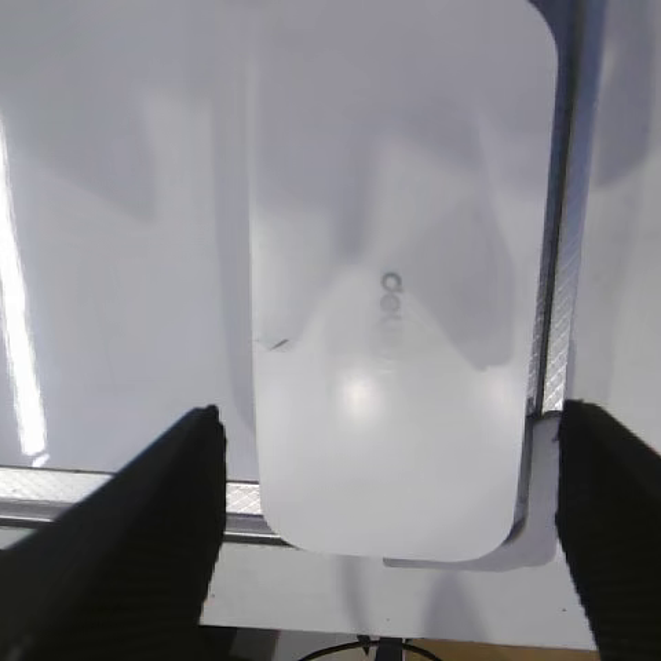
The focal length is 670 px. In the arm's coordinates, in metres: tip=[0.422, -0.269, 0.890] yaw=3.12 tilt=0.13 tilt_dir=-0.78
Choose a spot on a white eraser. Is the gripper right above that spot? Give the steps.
White eraser: pixel (394, 269)
Where the gripper would land: (397, 377)
Gap right in the image ≈ -0.001 m
Gap up in the image ≈ 0.025 m
Image right, in the arm's axes = (cos(yaw), sin(yaw)) = (cos(3.12), sin(3.12)) = (-1.000, 0.022)
Image up, in the arm's axes = (-sin(yaw), cos(yaw)) = (-0.022, -1.000)
Move = gap right * image right + gap up * image up = -0.001 * (-1.000, 0.022) + 0.025 * (-0.022, -1.000) = (0.000, -0.025) m
Target = tip + move = (0.422, -0.269) + (0.000, -0.025) = (0.422, -0.294) m
Length of the move = sqrt(0.000^2 + (-0.025)^2) = 0.025 m
Lined up (within 0.02 m)? 0.025 >= 0.02, so no
